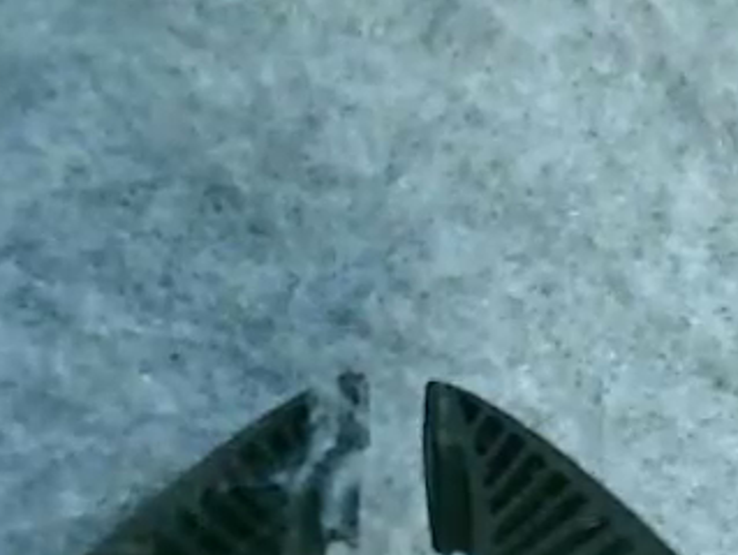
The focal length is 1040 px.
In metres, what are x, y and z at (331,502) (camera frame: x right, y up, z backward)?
(-0.004, -0.023, -0.110)

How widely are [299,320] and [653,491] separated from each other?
0.166 feet

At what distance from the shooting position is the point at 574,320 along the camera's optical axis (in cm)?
13.3

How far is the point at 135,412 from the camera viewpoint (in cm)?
12.9

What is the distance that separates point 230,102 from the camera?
0.131 m

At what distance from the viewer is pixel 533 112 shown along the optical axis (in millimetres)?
133

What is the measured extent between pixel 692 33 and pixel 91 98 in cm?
7.8

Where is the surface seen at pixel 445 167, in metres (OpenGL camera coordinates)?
(0.010, 0.014, -0.132)

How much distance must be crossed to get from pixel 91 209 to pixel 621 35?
0.232 ft

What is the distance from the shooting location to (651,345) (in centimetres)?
13.4

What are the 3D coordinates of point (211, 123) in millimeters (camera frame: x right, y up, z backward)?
(-19, 19, -130)

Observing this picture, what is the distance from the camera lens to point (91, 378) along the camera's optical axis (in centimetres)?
12.9

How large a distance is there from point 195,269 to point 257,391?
0.017m

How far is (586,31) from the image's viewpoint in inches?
5.26

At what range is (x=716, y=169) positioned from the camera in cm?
13.5

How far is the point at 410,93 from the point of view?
0.132m

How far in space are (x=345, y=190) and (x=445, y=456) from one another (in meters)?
0.038

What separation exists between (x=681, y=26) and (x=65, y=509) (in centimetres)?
9.8
